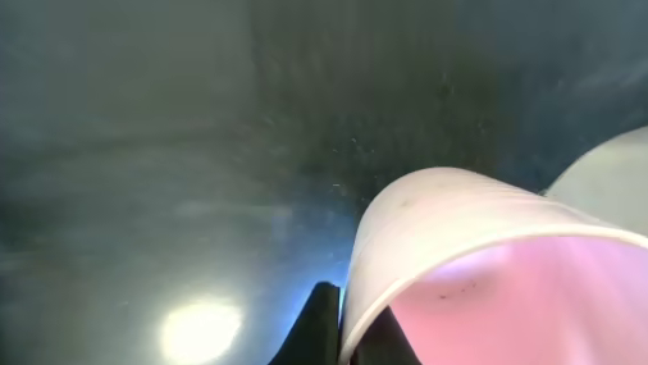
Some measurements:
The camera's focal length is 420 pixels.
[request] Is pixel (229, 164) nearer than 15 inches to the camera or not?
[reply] Yep.
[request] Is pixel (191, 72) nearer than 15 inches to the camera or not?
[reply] Yep.
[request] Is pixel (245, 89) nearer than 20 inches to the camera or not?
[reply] Yep.
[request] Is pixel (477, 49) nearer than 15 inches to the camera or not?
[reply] Yep.
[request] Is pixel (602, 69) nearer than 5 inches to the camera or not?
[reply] Nope.
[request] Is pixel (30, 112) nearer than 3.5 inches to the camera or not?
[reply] Nope.
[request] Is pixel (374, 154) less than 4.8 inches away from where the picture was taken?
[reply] Nope.
